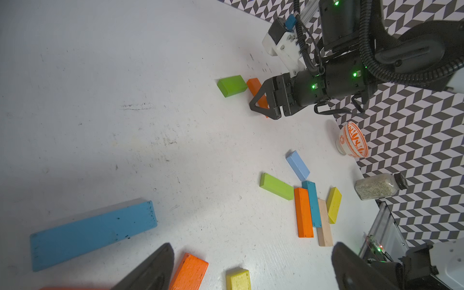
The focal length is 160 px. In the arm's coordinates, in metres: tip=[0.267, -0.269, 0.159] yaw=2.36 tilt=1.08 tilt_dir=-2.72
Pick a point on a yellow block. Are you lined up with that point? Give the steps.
Yellow block: pixel (238, 279)
Spot straight below the gripper: (182, 247)
Offset right in the image ~ 0.073 m
Offset up in the image ~ -0.033 m
Image right, in the arm's axes = (cos(yaw), sin(yaw)) = (cos(2.36), sin(2.36)) = (-0.710, 0.704)
Image up, in the arm's axes = (-sin(yaw), cos(yaw)) = (-0.704, -0.710)
Move = offset right * image right + offset up * image up = 0.073 * (-0.710, 0.704) + (-0.033) * (-0.704, -0.710) = (-0.029, 0.075) m
Goal = tip + move = (0.267, -0.269) + (-0.029, 0.075) = (0.238, -0.194) m
Distance to move = sqrt((-0.029)**2 + 0.075**2) = 0.080 m
Lined up (within 0.02 m)? 0.080 >= 0.02, so no
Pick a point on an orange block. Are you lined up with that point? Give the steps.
Orange block: pixel (188, 272)
Spot straight below the gripper: (182, 247)
Offset right in the image ~ 0.008 m
Offset up in the image ~ -0.023 m
Image right, in the arm's axes = (cos(yaw), sin(yaw)) = (cos(2.36), sin(2.36)) = (-0.710, 0.704)
Image up, in the arm's axes = (-sin(yaw), cos(yaw)) = (-0.704, -0.710)
Move = offset right * image right + offset up * image up = 0.008 * (-0.710, 0.704) + (-0.023) * (-0.704, -0.710) = (0.011, 0.022) m
Goal = tip + move = (0.267, -0.269) + (0.011, 0.022) = (0.278, -0.247) m
Distance to move = sqrt(0.011**2 + 0.022**2) = 0.025 m
Lined up (within 0.02 m)? 0.025 >= 0.02, so no
